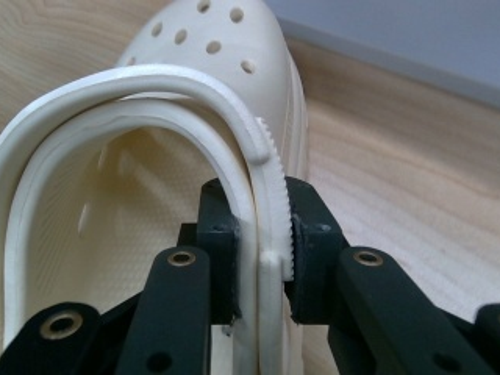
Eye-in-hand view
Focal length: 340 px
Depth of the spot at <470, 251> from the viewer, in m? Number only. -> 0.147
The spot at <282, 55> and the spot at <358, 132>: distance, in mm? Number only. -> 59
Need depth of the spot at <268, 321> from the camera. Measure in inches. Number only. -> 3.1
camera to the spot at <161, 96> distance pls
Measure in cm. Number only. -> 8.5
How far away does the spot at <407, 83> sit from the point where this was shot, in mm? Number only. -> 189
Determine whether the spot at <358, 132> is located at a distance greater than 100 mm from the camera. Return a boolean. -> True
